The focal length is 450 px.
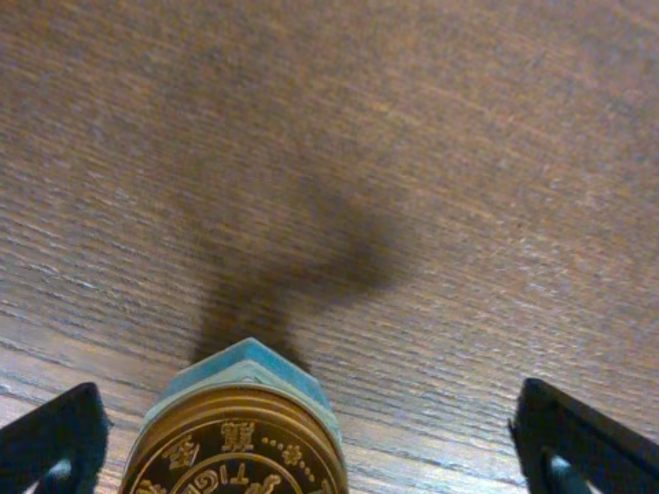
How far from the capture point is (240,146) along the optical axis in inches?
4.89

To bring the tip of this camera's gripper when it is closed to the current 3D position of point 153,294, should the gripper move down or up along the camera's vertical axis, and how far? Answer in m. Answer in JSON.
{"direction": "up", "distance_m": 0.021}

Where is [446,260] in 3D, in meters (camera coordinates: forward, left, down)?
(0.132, -0.034, 0.004)

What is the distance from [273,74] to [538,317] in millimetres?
106

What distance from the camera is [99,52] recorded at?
119 mm

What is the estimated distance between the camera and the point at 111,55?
12.0 centimetres

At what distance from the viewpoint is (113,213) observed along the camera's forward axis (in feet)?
0.389

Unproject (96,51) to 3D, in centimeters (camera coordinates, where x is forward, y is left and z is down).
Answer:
(11.9, 6.4, -5.4)

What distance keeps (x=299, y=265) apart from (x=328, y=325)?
1.9 cm

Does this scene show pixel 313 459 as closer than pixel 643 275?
Yes

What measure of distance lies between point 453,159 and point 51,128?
113 mm

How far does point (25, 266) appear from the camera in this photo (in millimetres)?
115

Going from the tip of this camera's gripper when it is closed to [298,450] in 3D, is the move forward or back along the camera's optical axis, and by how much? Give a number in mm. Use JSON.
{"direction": "back", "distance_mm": 22}

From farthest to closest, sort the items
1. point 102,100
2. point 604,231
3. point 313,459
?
point 604,231, point 102,100, point 313,459

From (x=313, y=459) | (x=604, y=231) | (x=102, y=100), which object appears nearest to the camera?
(x=313, y=459)

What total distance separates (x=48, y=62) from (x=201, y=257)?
0.067 meters

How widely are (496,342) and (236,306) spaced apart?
7.7cm

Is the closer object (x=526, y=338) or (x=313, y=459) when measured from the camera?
(x=313, y=459)

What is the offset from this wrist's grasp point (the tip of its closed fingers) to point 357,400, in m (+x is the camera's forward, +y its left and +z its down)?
(0.032, -0.012, 0.009)

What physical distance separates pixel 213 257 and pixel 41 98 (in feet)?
0.207

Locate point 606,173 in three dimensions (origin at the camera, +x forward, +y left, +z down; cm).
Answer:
(14.0, -8.6, -2.3)

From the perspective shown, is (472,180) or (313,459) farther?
(472,180)

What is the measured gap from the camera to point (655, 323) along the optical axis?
0.141 metres

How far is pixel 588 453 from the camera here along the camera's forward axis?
7.3cm

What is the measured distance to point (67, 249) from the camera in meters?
0.116

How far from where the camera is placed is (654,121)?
14.3cm

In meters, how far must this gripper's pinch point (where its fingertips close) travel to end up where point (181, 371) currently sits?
0.041
